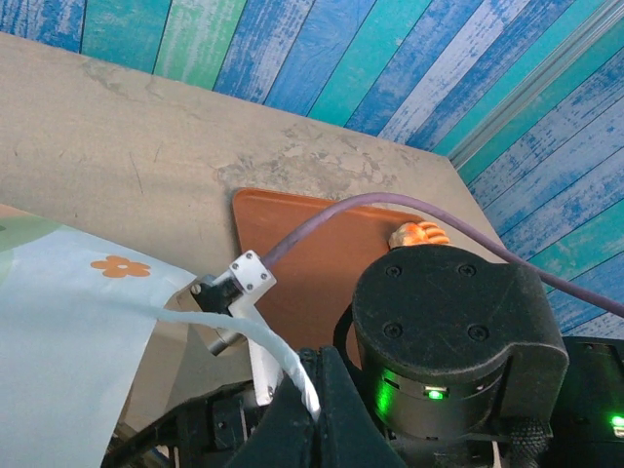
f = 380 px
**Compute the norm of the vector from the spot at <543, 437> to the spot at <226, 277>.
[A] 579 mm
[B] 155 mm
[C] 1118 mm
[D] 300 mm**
B

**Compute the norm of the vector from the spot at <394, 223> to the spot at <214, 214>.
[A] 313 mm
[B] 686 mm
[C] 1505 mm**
A

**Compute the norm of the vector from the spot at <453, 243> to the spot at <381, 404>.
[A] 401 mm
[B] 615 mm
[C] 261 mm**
B

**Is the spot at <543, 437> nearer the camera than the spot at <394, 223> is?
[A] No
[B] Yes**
B

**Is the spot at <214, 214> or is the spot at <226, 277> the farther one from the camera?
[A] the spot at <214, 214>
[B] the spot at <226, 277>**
A

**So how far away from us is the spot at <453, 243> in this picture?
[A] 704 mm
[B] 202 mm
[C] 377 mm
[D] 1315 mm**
A

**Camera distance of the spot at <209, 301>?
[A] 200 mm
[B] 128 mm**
A

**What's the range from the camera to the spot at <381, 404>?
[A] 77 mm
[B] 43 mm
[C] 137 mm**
C

